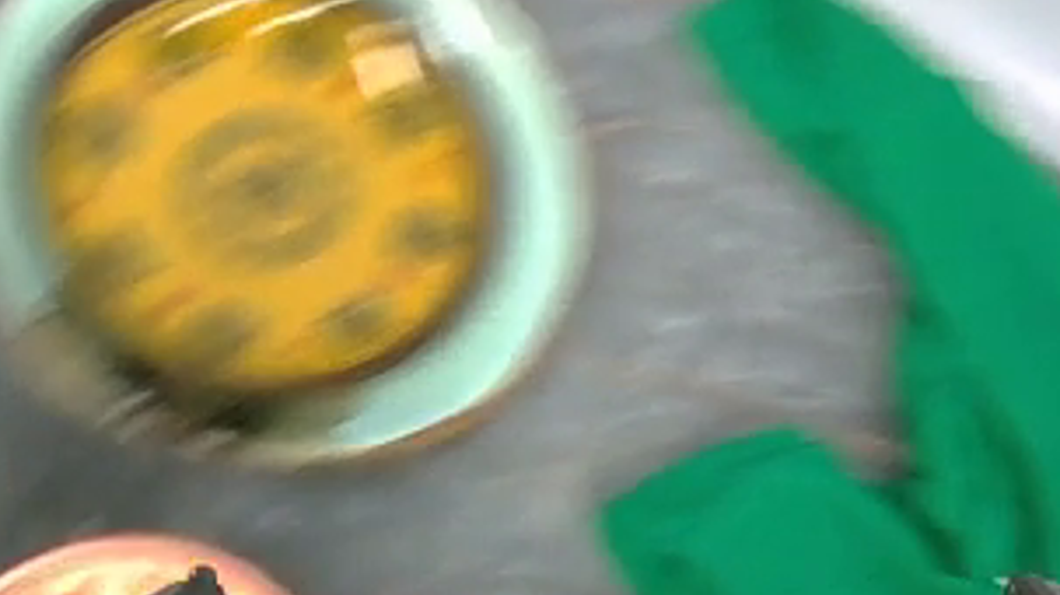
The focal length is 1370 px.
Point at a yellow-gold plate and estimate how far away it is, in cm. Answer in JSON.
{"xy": [260, 155], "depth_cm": 45.6}
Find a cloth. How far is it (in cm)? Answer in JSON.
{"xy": [827, 593], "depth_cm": 46.4}
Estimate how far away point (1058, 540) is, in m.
0.524
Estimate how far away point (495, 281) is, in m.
0.460
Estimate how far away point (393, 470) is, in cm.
46.9
